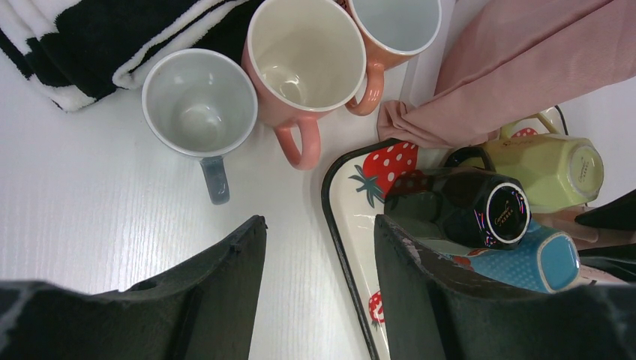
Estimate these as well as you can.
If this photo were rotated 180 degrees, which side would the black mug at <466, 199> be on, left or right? left
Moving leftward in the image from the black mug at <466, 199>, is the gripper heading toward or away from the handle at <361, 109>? toward
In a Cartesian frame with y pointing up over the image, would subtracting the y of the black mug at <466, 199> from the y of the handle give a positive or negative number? positive
